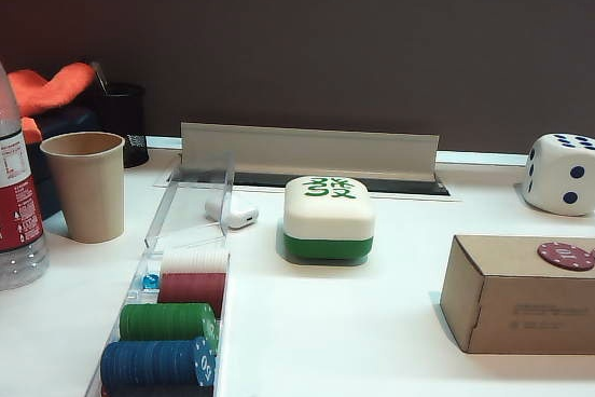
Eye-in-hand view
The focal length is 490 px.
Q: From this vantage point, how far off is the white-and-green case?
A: approximately 449 mm
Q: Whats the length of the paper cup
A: approximately 111 mm
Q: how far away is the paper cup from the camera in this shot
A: approximately 457 mm
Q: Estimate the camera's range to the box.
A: approximately 350 mm
